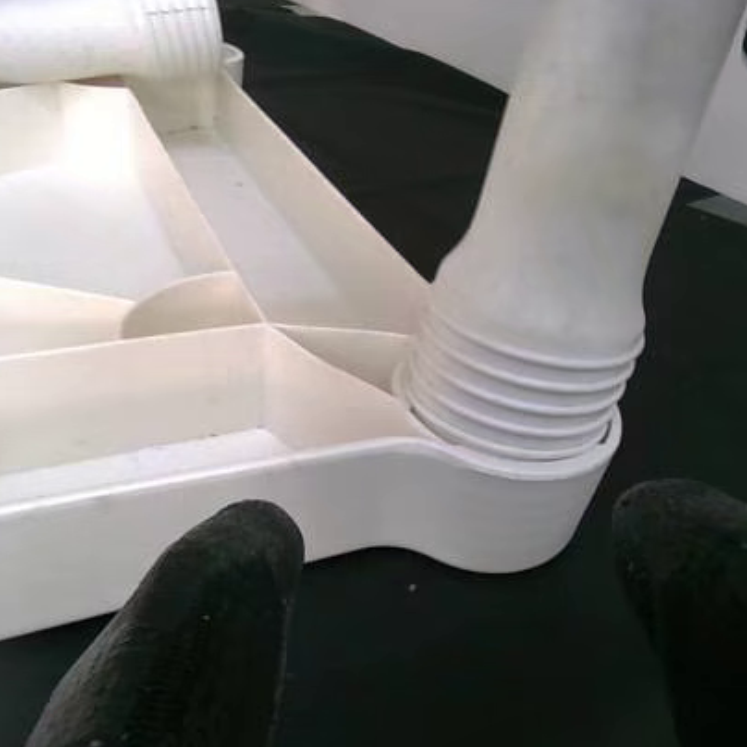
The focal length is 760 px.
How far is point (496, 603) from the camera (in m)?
0.195
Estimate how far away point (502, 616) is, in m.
0.192
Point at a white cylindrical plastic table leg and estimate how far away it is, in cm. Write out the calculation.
Position in the image: (529, 342)
Endpoints: (489, 174), (655, 239)
Apparent span = √((655 − 489)² + (239 − 174)²) = 178 px
True span ≈ 3.9 cm
Depth = focal length × true span / apparent span = 760 × 3.9 / 178 = 16.7 cm
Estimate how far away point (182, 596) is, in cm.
7.3
